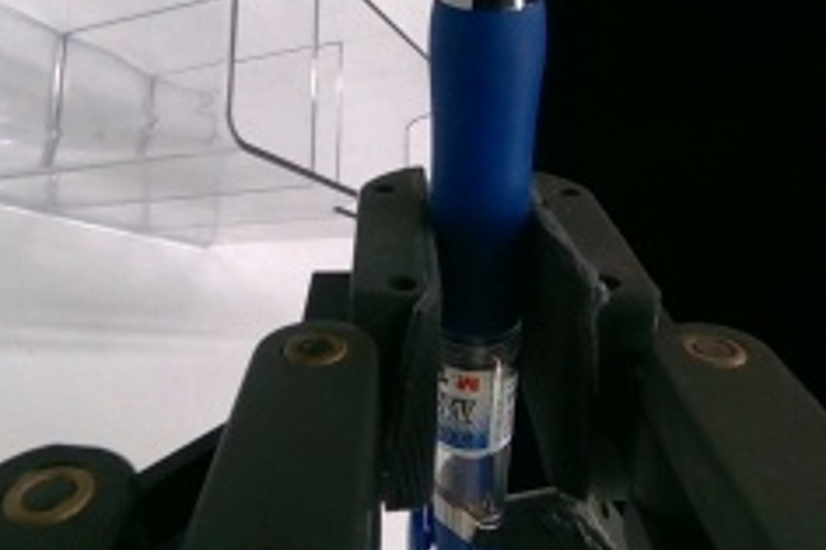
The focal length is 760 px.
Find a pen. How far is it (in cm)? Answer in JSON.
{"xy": [484, 47], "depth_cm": 8.8}
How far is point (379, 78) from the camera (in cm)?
26.5
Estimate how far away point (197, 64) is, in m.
0.17
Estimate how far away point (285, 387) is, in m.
0.07
